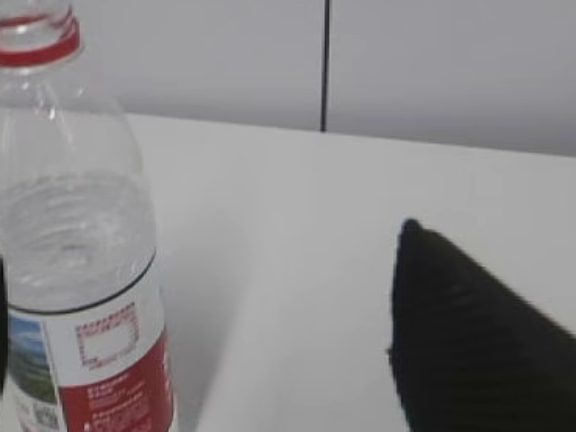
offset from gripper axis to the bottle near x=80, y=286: 4cm to the left / 8cm down
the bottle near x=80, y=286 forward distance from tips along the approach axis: 11cm
